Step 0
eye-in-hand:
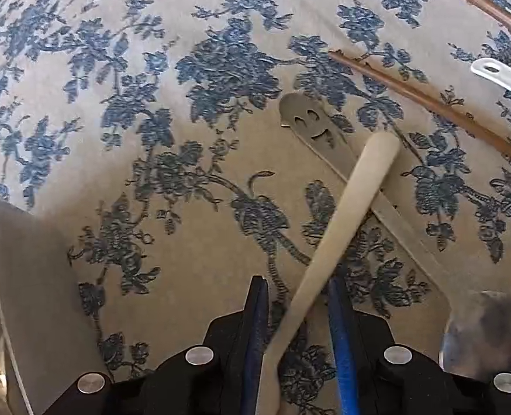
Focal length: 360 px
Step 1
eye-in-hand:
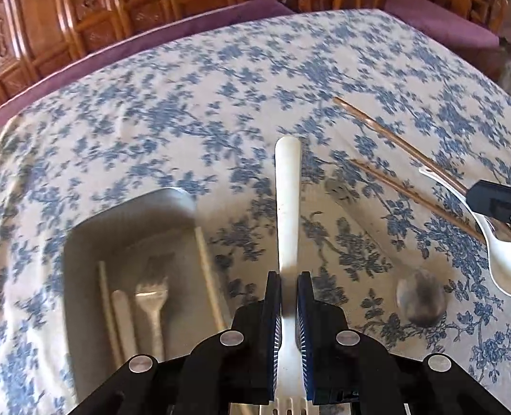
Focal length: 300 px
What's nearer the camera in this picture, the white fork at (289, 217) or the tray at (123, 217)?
the white fork
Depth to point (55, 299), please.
9.3 inches
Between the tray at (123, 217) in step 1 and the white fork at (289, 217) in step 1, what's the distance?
6.5 inches
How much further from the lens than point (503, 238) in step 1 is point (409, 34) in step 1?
11.6 inches
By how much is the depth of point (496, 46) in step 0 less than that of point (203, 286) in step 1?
2.8 inches
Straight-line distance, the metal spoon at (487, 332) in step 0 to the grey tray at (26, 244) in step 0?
7.0 inches
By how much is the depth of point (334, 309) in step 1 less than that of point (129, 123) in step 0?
3.0 inches
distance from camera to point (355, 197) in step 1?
10.3 inches
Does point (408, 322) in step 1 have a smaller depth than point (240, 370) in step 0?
no
